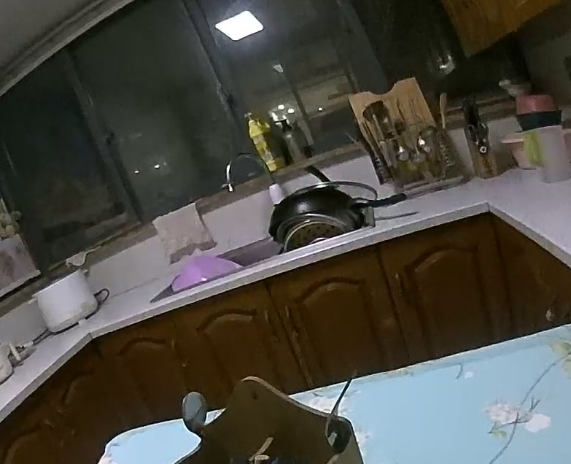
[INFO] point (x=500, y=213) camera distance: 1011 mm
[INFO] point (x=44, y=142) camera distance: 2020 mm
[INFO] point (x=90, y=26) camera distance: 1868 mm
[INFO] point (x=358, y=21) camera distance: 1728 mm
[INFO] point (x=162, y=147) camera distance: 1952 mm
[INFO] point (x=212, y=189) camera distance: 1938 mm
